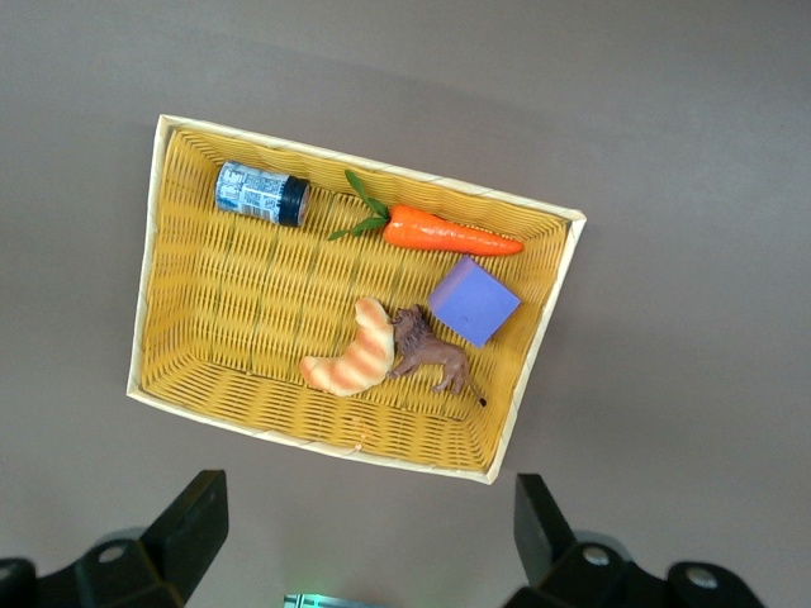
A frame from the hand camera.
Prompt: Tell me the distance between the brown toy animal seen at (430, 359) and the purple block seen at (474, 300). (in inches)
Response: 3.4 in

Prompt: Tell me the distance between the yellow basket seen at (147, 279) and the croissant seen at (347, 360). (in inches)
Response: 8.2 in

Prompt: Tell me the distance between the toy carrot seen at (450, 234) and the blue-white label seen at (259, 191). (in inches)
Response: 7.3 in

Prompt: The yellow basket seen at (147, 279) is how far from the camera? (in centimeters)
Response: 46.0 cm

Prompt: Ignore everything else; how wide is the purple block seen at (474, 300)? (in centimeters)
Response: 7.3 cm

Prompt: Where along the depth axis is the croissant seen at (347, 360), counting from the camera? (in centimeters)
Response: 51.3 cm

